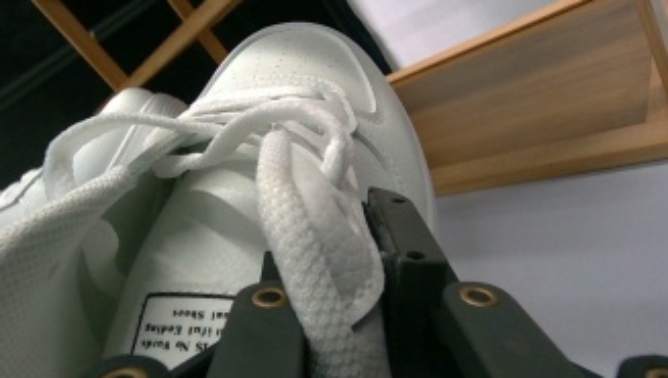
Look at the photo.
Question: what is distance of the surface at (664,225) to the camera
Give it in centimetres. Number only.
Answer: 20.1

Question: Camera-to-surface at (611,158) range in centimetres? Number only.
Answer: 23.9

Question: Work out how far the surface at (193,270) is from the camera's viewpoint. Give it in centimetres. Number only.
Answer: 11.3

Question: Which is more close to camera, the surface at (154,13) or the surface at (385,160)?
Answer: surface at (385,160)

Question: What's the spatial distance between the surface at (256,248) and the surface at (611,158) in centimetres? Number only.
Answer: 21.0

Question: Give me the depth of the surface at (458,150). Give it in centimetres. Number only.
Answer: 33.5

